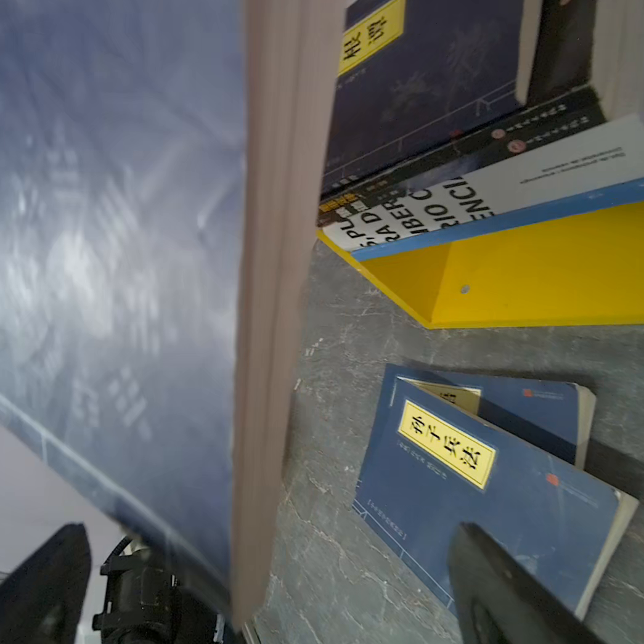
<question>How far apart are the jaw tips and the top book at pixel [440, 34]? Answer in a sentence.</question>
<answer>The top book at pixel [440, 34] lies roughly 27.8 cm from the fingertips.</answer>
